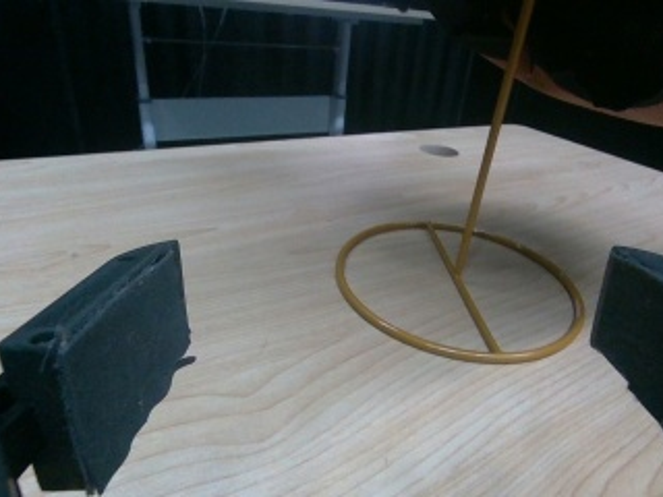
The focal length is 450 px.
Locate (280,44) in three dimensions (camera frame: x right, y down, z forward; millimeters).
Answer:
(-196, -796, 1757)

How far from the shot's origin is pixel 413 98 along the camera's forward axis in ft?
8.184

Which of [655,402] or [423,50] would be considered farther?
[423,50]

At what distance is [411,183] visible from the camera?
1.494 feet

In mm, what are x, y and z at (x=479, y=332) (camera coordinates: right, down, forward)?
(84, 47, 251)

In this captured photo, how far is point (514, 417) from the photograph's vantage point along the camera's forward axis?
19.9 centimetres

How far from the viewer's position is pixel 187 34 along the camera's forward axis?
5.433 feet

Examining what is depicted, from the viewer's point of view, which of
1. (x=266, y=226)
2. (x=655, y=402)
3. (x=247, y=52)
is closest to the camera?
(x=655, y=402)

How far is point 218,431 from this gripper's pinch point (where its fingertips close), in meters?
0.115

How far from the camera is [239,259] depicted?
0.305m

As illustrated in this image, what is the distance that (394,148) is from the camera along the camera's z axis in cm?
56.3

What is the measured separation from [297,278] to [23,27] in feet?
5.202

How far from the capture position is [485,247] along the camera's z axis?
34.5 centimetres

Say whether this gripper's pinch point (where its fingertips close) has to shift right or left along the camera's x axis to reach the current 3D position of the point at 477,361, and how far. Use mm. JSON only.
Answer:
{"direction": "right", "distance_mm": 62}

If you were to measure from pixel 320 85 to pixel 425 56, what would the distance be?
801 millimetres

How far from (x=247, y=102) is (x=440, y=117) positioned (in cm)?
123.8

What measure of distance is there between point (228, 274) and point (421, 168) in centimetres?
28.7

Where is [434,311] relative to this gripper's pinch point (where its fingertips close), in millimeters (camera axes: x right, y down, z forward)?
(47, 30, 153)

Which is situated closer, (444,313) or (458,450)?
(458,450)

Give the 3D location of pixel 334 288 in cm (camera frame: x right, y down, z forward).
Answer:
(0.2, 2.5, 28.1)

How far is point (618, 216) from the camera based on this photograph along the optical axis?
42.0 centimetres

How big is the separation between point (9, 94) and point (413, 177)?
1602mm

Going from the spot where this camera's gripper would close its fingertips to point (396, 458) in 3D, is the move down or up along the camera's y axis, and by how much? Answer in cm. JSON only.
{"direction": "down", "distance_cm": 7.6}

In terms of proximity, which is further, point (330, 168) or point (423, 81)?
point (423, 81)

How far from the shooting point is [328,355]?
22.8cm

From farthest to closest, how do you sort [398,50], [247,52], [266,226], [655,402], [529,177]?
1. [398,50]
2. [247,52]
3. [529,177]
4. [266,226]
5. [655,402]

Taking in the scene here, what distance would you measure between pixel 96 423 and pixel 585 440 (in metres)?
0.198
